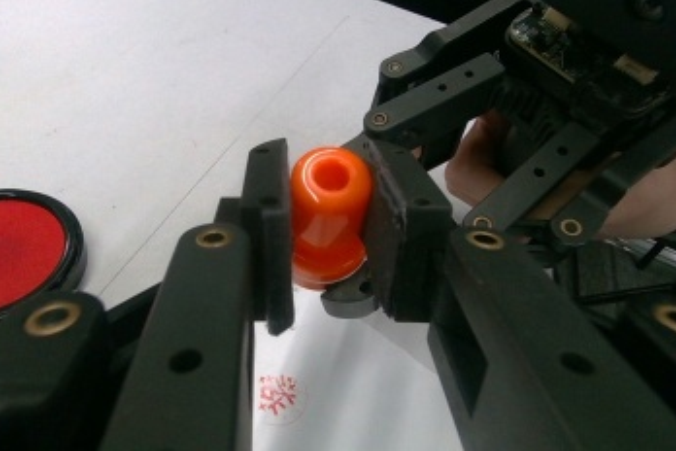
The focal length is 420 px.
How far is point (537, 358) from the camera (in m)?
0.049
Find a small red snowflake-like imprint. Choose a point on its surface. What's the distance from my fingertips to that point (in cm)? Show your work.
Where the fingertips would meet: pixel (315, 199), depth ≈ 10.8 cm
Small red snowflake-like imprint: pixel (280, 397), depth ≈ 16.8 cm
Forward = object depth - fingertip depth = 16.8 - 10.8 = 6.0 cm
Right of the fingertips ≈ -1.1 cm
Down from the fingertips ≈ 7.6 cm
Straight-line distance = sqrt(forward^2 + right^2 + down^2) = sqrt(6.0^2 + (-1.1)^2 + 7.6^2) = 9.7 cm
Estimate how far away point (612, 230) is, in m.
0.157
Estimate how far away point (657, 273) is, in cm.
126.9
